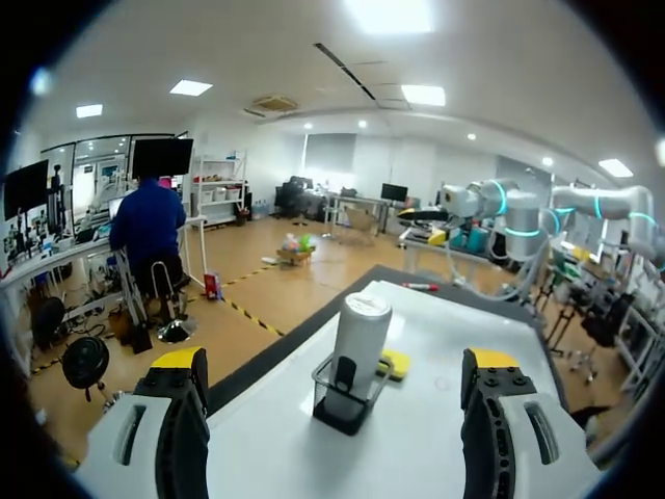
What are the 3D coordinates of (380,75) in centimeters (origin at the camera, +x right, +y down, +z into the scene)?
(55.3, -235.9, 208.6)

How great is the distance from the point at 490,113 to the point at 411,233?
108.04 inches

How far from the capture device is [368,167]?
199.06 inches

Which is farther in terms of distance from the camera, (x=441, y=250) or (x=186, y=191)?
(x=186, y=191)

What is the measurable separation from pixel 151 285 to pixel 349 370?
143.0 cm

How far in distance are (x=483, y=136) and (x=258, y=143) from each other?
4.99 m

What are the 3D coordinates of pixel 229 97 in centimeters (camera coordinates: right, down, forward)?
(-192.3, -283.0, 275.9)

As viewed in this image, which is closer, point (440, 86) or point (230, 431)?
point (230, 431)

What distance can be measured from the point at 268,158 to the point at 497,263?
5.87 m

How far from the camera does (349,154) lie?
5117 millimetres

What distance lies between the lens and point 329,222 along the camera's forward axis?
209.72 inches

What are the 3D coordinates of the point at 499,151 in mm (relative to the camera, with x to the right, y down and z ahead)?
(3514, -2316, 3421)

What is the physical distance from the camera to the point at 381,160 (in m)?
4.89

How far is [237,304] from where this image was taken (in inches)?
70.68

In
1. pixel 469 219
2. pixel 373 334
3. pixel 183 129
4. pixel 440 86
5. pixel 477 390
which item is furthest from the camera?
pixel 183 129

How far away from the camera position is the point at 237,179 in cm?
451.4

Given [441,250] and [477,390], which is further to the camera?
[441,250]

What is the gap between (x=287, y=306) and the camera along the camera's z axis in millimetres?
1904

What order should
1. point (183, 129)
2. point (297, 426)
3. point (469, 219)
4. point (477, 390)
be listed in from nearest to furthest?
point (477, 390), point (297, 426), point (469, 219), point (183, 129)

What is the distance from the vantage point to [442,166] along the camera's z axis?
14.334 ft

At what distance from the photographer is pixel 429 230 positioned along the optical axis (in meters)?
1.64

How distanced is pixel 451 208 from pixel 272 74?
3.16m

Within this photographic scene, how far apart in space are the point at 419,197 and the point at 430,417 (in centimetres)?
512.8
